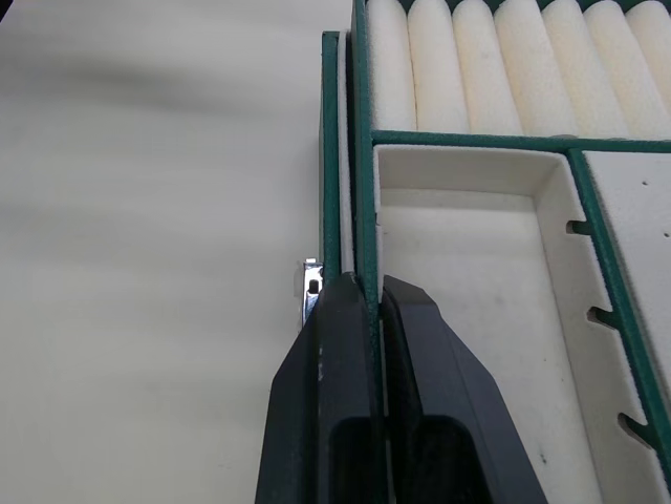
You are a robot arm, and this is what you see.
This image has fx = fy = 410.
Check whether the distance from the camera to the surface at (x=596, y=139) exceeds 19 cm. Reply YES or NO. NO
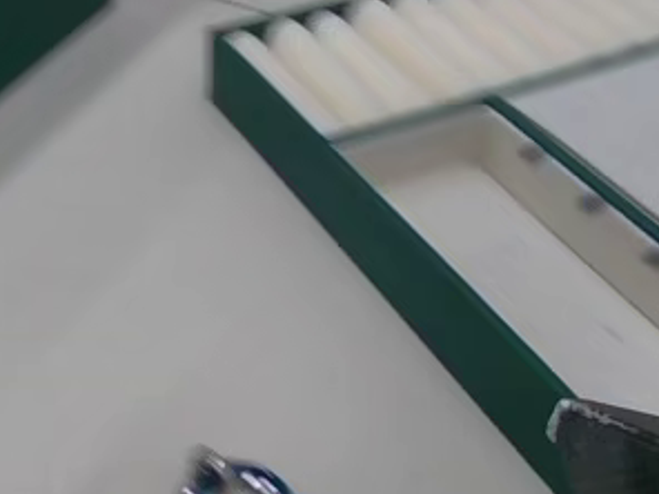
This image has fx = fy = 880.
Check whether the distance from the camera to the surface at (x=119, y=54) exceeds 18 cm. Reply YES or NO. YES
